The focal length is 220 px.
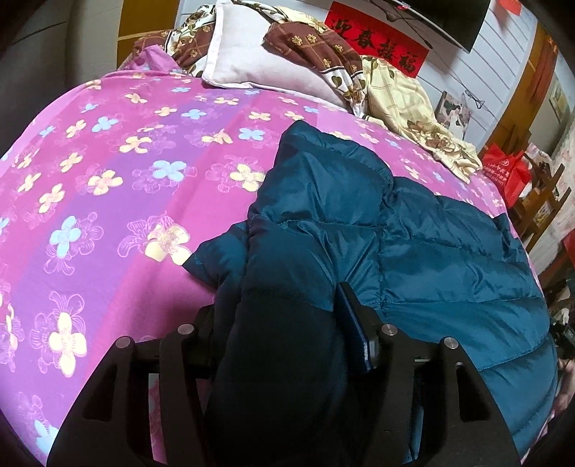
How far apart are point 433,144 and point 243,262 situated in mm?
845

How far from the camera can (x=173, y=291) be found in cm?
12.8

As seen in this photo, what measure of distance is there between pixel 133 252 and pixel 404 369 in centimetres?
17.1

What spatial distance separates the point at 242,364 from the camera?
6.0cm

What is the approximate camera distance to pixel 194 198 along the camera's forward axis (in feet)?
0.59

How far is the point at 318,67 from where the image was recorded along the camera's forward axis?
0.43 meters

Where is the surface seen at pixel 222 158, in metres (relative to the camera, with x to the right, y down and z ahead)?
(-0.069, -0.085, 0.227)

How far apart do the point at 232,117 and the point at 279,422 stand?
353 millimetres

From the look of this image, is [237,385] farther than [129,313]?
No

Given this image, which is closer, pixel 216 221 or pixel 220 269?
pixel 220 269

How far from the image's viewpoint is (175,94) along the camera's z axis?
0.33 meters

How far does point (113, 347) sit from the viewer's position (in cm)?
5.6

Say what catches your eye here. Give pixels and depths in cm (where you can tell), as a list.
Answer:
- crumpled cream-and-brown quilt [406,104]: 66.4 cm
- pink flowered bedsheet [108,216]: 14.4 cm
- teal puffer jacket [431,259]
- red banner [377,43]
- red bag [507,172]
- pale pillow [244,61]: 38.8 cm

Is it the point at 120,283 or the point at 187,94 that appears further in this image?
the point at 187,94

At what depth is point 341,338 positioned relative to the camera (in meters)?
0.08

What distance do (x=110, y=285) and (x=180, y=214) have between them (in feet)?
0.26

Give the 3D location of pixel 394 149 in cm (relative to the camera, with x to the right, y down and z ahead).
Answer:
(23.8, -18.8, 41.5)

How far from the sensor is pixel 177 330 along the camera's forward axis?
71mm
